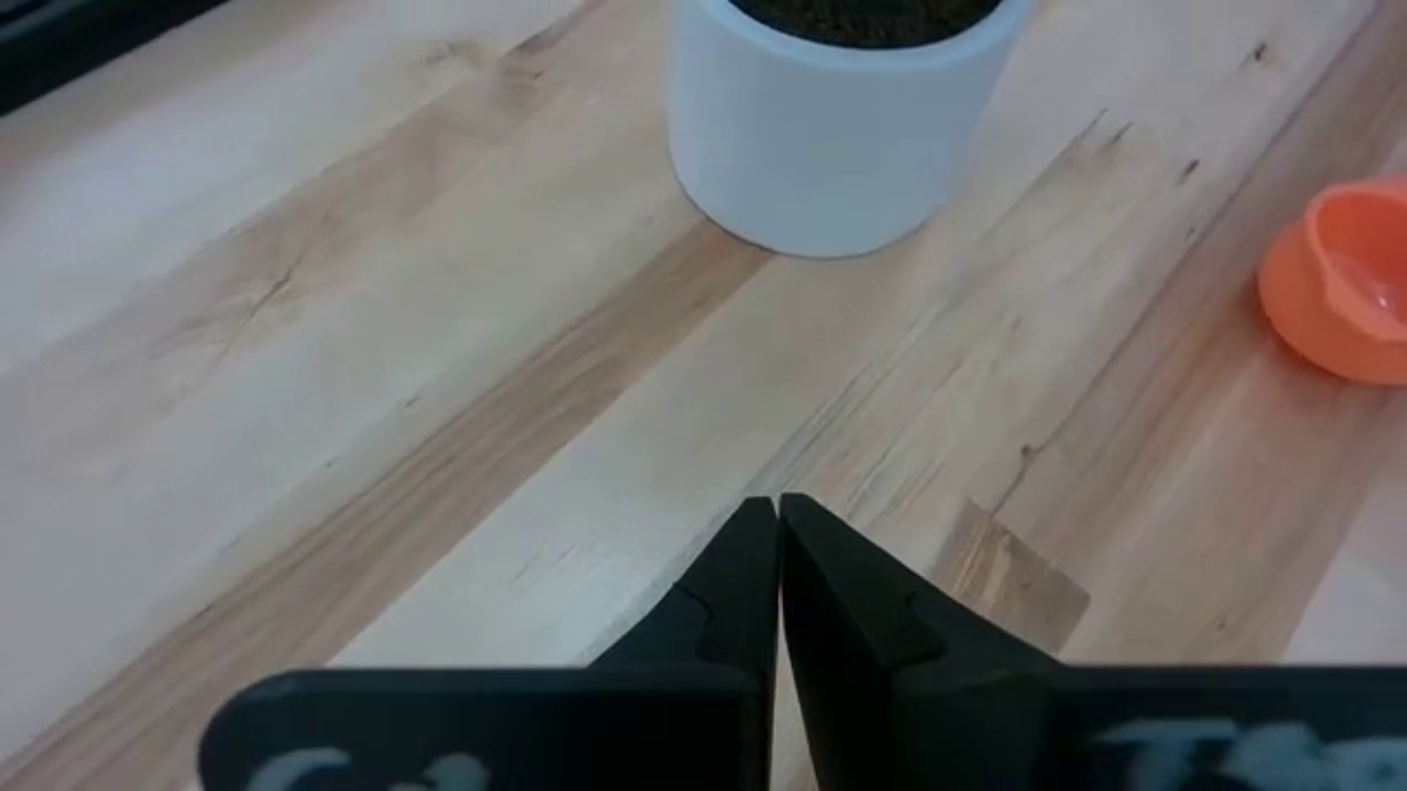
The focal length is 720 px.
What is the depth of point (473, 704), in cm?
3.6
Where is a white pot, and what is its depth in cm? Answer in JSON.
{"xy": [823, 130], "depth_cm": 18.2}
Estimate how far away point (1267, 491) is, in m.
0.20
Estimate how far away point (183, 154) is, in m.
0.23
